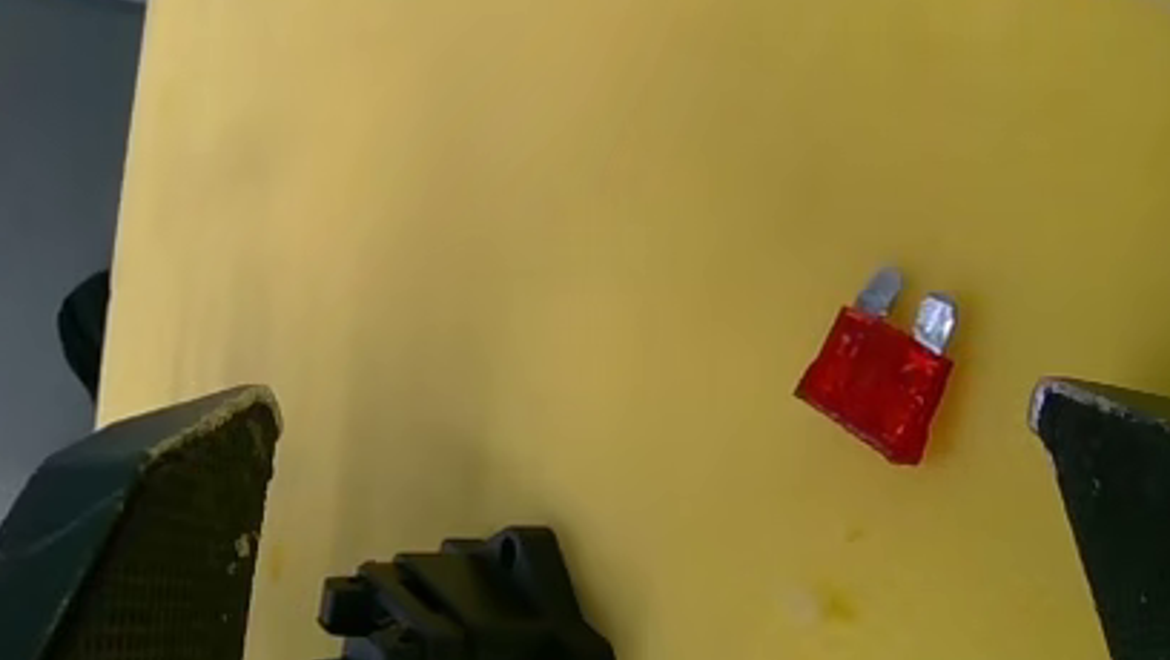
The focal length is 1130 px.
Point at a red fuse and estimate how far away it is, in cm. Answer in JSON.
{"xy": [876, 377], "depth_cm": 12.7}
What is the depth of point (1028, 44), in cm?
11.8
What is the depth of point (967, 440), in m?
0.12
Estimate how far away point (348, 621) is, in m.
0.18
